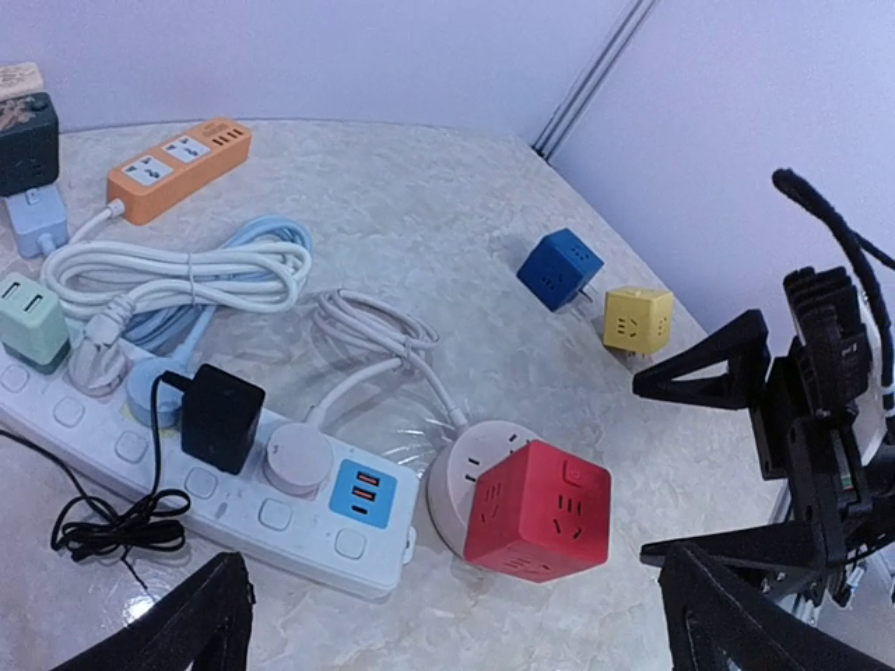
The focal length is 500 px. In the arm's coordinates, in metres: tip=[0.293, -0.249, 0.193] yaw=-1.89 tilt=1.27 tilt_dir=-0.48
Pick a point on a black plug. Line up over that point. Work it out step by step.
Black plug: pixel (221, 404)
Where the gripper would land: (297, 659)
Gap right in the picture ≈ -0.063 m
Gap up in the picture ≈ 0.093 m
Picture right, in the arm's axes = (cos(yaw), sin(yaw)) = (cos(-1.89), sin(-1.89)) = (-0.314, -0.949)
Picture up, in the arm's axes = (-sin(yaw), cos(yaw)) = (0.949, -0.314)
Move = gap right · picture right + gap up · picture up = -0.063 · (-0.314, -0.949) + 0.093 · (0.949, -0.314) = (0.108, 0.031) m
New position = tip + move = (0.293, -0.249) + (0.108, 0.031) = (0.401, -0.218) m
Length of the move = √(0.108² + 0.031²) = 0.112 m
Lined up already (within 0.02 m)? 0.112 ≥ 0.02, so no
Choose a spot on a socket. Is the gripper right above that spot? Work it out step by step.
Socket: pixel (150, 182)
Where the gripper would land: (297, 659)
Gap right in the picture ≈ -0.192 m
Gap up in the picture ≈ 0.293 m
Picture right, in the arm's axes = (cos(yaw), sin(yaw)) = (cos(-1.89), sin(-1.89)) = (-0.314, -0.949)
Picture up, in the arm's axes = (-sin(yaw), cos(yaw)) = (0.949, -0.314)
Move = gap right · picture right + gap up · picture up = -0.192 · (-0.314, -0.949) + 0.293 · (0.949, -0.314) = (0.338, 0.090) m
New position = tip + move = (0.293, -0.249) + (0.338, 0.090) = (0.631, -0.159) m
Length of the move = √(0.338² + 0.090²) = 0.350 m
Lined up (within 0.02 m)? 0.350 ≥ 0.02, so no
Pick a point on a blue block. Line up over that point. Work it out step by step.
Blue block: pixel (561, 266)
Where the gripper would land: (297, 659)
Gap right in the picture ≈ 0.191 m
Gap up in the picture ≈ 0.364 m
Picture right, in the arm's axes = (cos(yaw), sin(yaw)) = (cos(-1.89), sin(-1.89)) = (-0.314, -0.949)
Picture up, in the arm's axes = (-sin(yaw), cos(yaw)) = (0.949, -0.314)
Move = gap right · picture right + gap up · picture up = 0.191 · (-0.314, -0.949) + 0.364 · (0.949, -0.314) = (0.285, -0.296) m
New position = tip + move = (0.293, -0.249) + (0.285, -0.296) = (0.578, -0.545) m
Length of the move = √(0.285² + (-0.296)²) = 0.411 m
Lined up already (within 0.02 m)? 0.411 ≥ 0.02, so no
